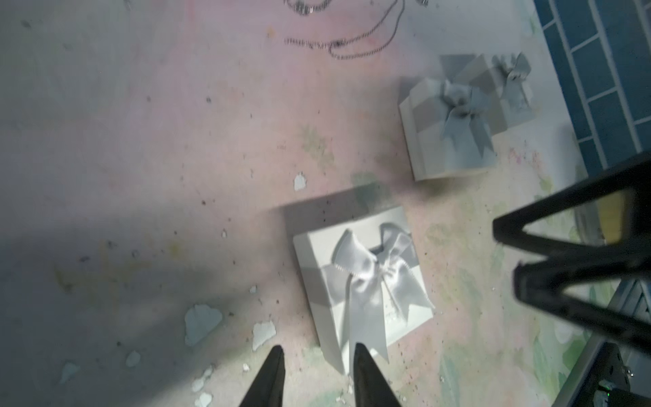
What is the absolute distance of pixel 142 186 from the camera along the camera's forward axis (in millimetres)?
117

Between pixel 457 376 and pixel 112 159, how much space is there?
285 mm

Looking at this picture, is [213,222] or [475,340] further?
[475,340]

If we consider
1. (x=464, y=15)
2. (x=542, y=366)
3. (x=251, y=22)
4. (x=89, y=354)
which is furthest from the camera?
(x=464, y=15)

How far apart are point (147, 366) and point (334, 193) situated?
0.137 metres

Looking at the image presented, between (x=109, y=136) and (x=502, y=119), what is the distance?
309 mm

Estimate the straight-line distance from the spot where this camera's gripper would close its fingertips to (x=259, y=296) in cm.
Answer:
5.3

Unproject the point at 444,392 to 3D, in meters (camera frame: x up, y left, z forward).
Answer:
(-0.134, -0.105, 0.188)

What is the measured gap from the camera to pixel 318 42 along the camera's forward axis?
17.9 cm

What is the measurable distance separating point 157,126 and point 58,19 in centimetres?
6.1

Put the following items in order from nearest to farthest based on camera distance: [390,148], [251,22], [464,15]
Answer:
[251,22], [390,148], [464,15]

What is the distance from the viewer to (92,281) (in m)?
0.104

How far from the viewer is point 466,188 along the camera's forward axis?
9.30 inches

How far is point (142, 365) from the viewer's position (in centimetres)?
10.8

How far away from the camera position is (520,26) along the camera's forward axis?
35.3 cm

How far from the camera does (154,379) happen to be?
0.358 ft

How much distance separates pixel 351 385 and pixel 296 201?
0.393 feet

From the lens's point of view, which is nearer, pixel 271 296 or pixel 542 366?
pixel 271 296

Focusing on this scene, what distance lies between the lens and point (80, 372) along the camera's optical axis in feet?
0.323

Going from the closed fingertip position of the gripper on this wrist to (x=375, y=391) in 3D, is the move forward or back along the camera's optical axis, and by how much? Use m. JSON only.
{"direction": "back", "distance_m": 0.028}

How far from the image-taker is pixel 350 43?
19.4cm

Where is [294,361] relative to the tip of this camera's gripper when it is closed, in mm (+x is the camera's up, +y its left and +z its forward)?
(-31, 15, 43)

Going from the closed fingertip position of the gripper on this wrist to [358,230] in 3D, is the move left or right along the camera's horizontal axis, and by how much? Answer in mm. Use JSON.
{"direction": "right", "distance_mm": 22}

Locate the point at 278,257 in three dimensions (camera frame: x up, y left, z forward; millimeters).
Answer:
(-23, 25, 142)

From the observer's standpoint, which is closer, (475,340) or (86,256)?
(86,256)

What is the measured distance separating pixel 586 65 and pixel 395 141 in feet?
1.635

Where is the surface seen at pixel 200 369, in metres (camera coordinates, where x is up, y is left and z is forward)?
(-0.073, 0.060, 0.118)
